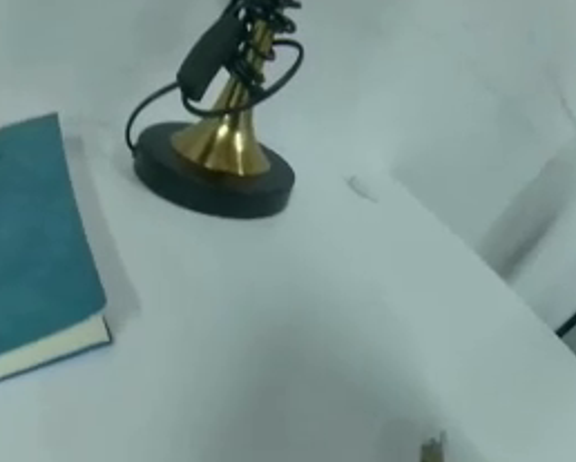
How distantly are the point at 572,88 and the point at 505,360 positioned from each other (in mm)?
770

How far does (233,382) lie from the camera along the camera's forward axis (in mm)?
168

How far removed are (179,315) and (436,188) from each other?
0.61 meters

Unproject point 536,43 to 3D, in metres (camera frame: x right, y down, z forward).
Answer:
(0.411, -0.382, 0.512)

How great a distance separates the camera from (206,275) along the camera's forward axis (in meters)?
0.23

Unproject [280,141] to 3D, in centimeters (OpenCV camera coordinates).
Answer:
(-1.2, -11.2, 45.0)

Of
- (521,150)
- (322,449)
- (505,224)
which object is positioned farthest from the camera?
(505,224)

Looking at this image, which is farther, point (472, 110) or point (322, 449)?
point (472, 110)

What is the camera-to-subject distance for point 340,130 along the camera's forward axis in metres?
0.48

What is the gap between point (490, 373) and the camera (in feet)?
0.76

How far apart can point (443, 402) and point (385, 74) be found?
424 millimetres

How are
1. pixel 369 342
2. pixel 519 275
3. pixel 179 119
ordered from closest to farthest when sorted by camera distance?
pixel 369 342
pixel 179 119
pixel 519 275

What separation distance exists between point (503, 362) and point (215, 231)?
278 millimetres

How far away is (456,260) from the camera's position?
39.1 cm

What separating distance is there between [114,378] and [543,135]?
960mm

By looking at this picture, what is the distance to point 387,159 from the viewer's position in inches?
21.84

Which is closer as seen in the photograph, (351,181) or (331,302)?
(331,302)

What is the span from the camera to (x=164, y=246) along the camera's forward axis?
0.790ft

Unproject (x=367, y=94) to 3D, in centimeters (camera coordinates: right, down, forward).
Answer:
(9.8, -18.9, 46.5)

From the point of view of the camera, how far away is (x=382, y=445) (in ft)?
0.51

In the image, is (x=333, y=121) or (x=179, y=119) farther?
(x=333, y=121)

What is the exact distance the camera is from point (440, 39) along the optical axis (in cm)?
45.0

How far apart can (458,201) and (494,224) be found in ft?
0.90
